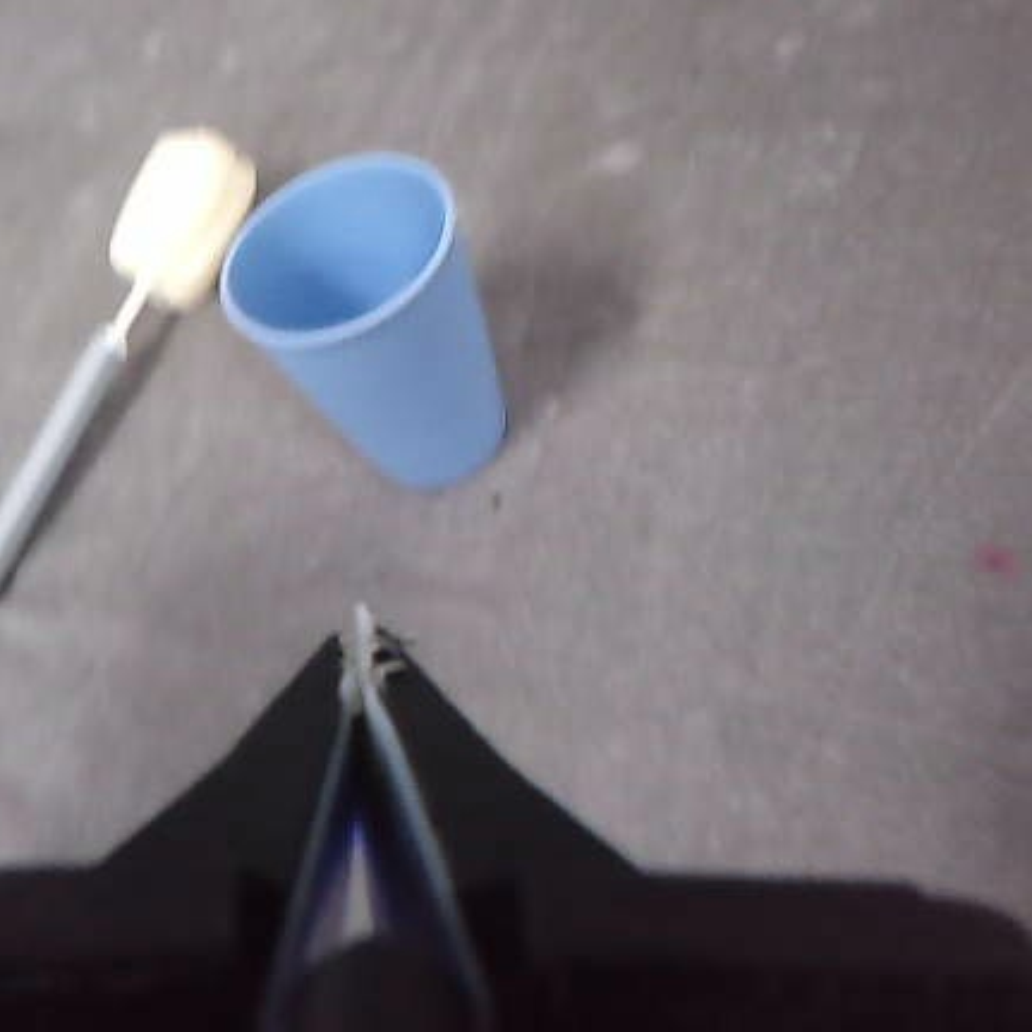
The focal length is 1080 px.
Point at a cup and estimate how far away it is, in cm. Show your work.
Location: (345, 278)
Endpoints: (315, 167), (398, 480)
Apparent size = √((398 - 315)² + (480 - 167)²) = 324 px
Physical size ≈ 11.8 cm
Distance from the camera = focal length × physical size / apparent size = 1080 × 11.8 / 324 = 39.3 cm
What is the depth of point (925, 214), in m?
0.399
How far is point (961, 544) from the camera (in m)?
0.327
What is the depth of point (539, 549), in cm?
37.9
